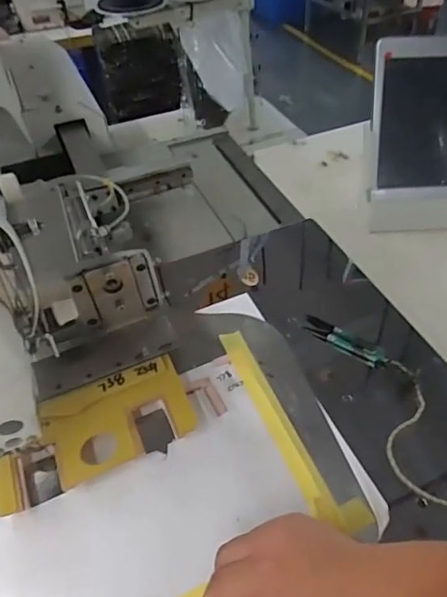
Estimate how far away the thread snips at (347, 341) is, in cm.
54.4
